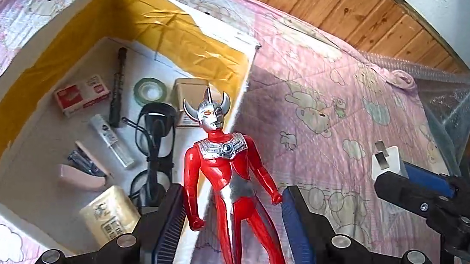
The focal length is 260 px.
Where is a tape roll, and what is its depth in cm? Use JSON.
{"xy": [150, 90], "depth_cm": 36.5}
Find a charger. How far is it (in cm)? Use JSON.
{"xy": [386, 160], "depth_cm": 16.3}
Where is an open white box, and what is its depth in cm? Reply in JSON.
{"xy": [20, 73], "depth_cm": 20.1}
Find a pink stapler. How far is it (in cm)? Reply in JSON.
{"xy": [82, 175], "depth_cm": 24.8}
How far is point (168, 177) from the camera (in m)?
0.305
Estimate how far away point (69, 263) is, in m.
0.064
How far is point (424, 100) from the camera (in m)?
0.797
